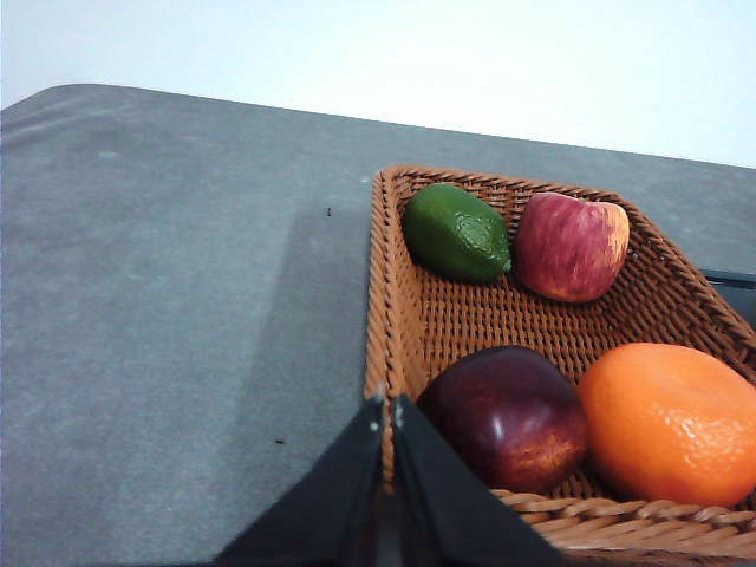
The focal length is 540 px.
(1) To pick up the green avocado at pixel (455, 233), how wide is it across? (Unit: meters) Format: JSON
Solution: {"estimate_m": 0.056}
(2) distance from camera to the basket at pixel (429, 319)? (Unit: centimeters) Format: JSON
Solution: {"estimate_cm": 33.6}
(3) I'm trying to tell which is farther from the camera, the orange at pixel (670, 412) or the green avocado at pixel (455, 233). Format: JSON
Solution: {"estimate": "green avocado"}
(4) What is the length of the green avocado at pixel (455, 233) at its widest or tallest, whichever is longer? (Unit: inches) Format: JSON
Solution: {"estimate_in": 3.2}
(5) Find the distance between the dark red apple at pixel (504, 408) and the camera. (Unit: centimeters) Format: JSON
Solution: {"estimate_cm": 19.9}
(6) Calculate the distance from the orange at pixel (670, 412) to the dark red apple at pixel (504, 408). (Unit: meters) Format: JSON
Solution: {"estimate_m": 0.068}
